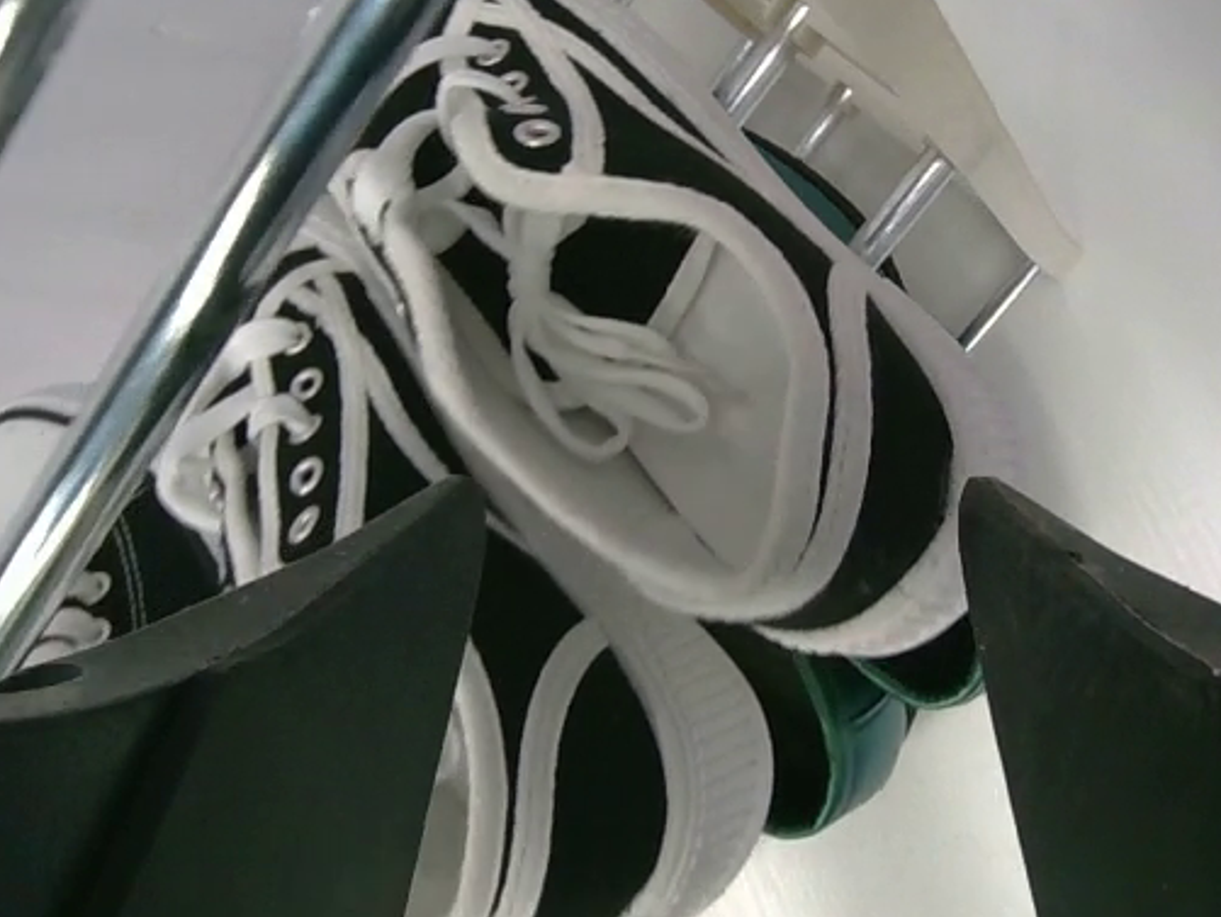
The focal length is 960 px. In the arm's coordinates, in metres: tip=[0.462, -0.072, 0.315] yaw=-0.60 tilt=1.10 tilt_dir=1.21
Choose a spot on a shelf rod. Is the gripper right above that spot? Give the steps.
Shelf rod: pixel (283, 188)
Spot straight below the gripper: (757, 497)
Offset right in the picture ≈ -0.026 m
Offset up in the picture ≈ 0.033 m
Picture right, in the arm's axes = (cos(yaw), sin(yaw)) = (cos(-0.60), sin(-0.60)) = (0.825, -0.565)
Picture up, in the arm's axes = (-sin(yaw), cos(yaw)) = (0.565, 0.825)
Move = offset right × picture right + offset up × picture up = -0.026 × (0.825, -0.565) + 0.033 × (0.565, 0.825) = (-0.003, 0.042) m
Target = tip + move = (0.462, -0.072) + (-0.003, 0.042) = (0.459, -0.030) m
Length of the move = √((-0.003)² + 0.042²) = 0.042 m
Lined up (within 0.02 m)? 0.042 ≥ 0.02, so no
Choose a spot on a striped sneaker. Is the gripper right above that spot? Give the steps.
Striped sneaker: pixel (672, 358)
Spot straight below the gripper: (757, 497)
Offset right in the picture ≈ -0.024 m
Offset up in the picture ≈ 0.028 m
Picture right, in the arm's axes = (cos(yaw), sin(yaw)) = (cos(-0.60), sin(-0.60)) = (0.825, -0.565)
Picture up, in the arm's axes = (-sin(yaw), cos(yaw)) = (0.565, 0.825)
Move = offset right × picture right + offset up × picture up = -0.024 × (0.825, -0.565) + 0.028 × (0.565, 0.825) = (-0.004, 0.037) m
Target = tip + move = (0.462, -0.072) + (-0.004, 0.037) = (0.458, -0.035) m
Length of the move = √((-0.004)² + 0.037²) = 0.037 m
Lined up (within 0.02 m)? 0.037 ≥ 0.02, so no
